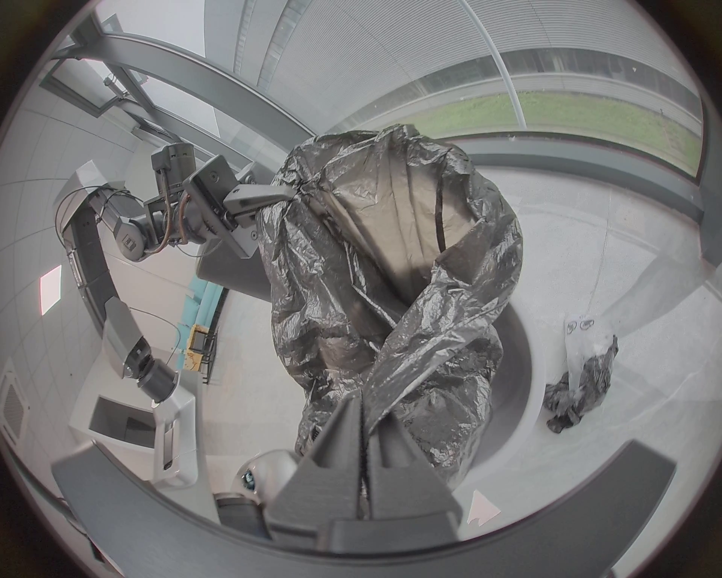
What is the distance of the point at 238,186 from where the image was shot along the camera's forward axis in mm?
159

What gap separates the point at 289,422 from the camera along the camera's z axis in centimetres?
72.8

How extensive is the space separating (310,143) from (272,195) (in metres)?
0.061

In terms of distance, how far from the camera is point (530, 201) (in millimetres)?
330

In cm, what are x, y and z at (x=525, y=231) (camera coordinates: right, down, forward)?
(34.9, -12.5, 32.7)

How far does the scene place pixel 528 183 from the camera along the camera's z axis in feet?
1.114

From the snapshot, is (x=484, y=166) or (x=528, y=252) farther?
(x=484, y=166)

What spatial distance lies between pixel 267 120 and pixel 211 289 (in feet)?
11.730

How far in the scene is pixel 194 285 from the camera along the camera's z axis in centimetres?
329.4

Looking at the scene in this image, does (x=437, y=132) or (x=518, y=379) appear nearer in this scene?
(x=518, y=379)

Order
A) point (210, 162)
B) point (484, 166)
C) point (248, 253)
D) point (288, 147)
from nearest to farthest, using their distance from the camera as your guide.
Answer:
point (210, 162) < point (248, 253) < point (484, 166) < point (288, 147)

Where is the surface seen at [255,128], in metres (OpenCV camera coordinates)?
(-0.488, -0.757, 0.679)

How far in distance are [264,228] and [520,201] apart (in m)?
0.512

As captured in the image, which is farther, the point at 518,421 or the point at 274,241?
the point at 518,421

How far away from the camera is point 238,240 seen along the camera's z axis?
0.606 ft

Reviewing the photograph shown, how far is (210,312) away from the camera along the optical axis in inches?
125.95

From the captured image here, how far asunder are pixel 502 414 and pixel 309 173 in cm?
44.4

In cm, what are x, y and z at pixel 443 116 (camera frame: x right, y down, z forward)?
(24.4, -51.3, 43.2)

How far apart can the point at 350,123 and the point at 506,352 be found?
93.5cm

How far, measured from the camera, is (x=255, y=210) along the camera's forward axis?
0.161 m

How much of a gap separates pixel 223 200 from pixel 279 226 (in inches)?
3.24

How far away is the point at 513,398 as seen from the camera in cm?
25.9

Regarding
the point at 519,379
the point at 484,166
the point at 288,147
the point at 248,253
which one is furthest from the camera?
the point at 288,147
